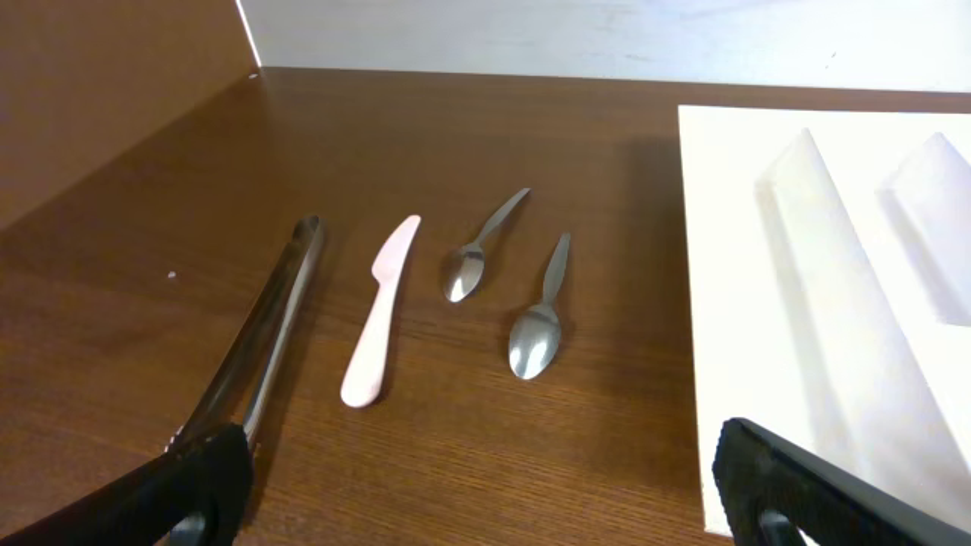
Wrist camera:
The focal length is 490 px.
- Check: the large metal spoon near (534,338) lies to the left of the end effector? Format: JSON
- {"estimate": false}
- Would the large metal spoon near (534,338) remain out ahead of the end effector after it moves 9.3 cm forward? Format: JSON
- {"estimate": true}
